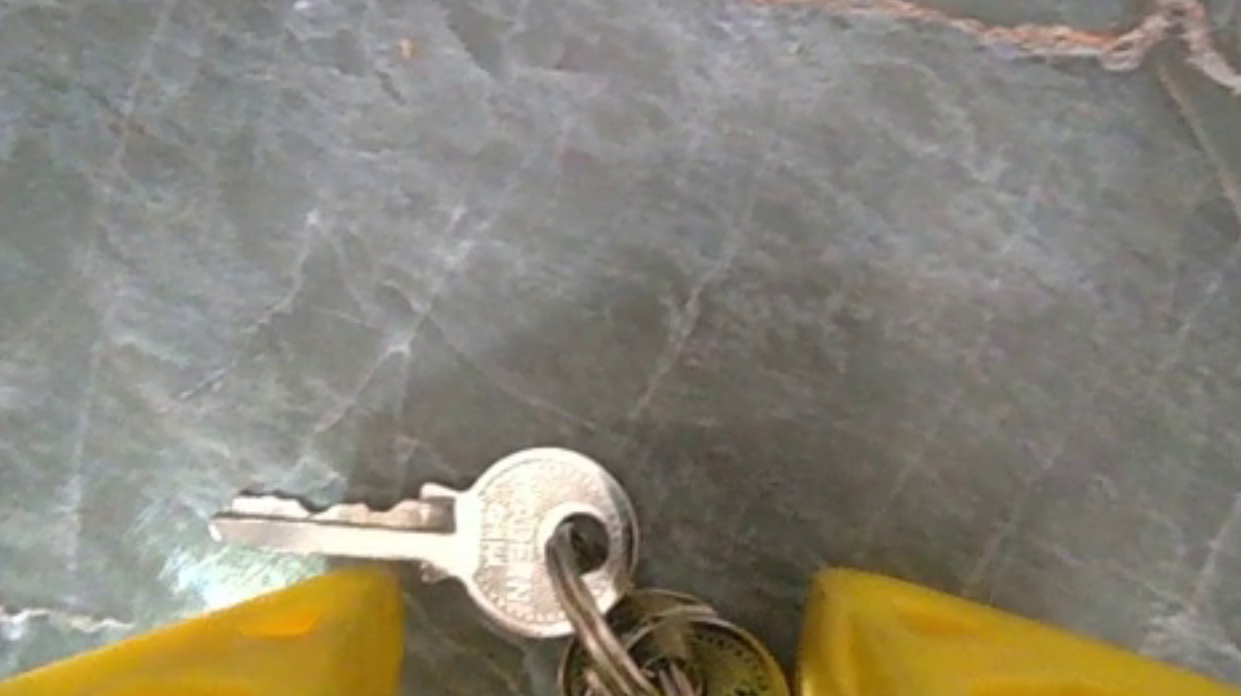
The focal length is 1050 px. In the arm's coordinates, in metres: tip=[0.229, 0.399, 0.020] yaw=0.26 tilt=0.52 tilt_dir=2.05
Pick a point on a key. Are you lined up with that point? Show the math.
Key: at (484, 534)
Spot straight below the gripper: (610, 618)
Error right in the picture ≈ -0.012 m
Error up in the picture ≈ 0.007 m
Picture right, in the arm's axes = (cos(yaw), sin(yaw)) = (cos(0.26), sin(0.26)) = (0.966, 0.257)
Picture up, in the arm's axes = (-sin(yaw), cos(yaw)) = (-0.257, 0.966)
Move = error right · picture right + error up · picture up = -0.012 · (0.966, 0.257) + 0.007 · (-0.257, 0.966) = (-0.013, 0.004) m
Target = tip + move = (0.229, 0.399) + (-0.013, 0.004) = (0.216, 0.403) m
Length of the move = √((-0.013)² + 0.004²) = 0.014 m
Lined up (within 0.02 m)? 0.014 < 0.02, so yes
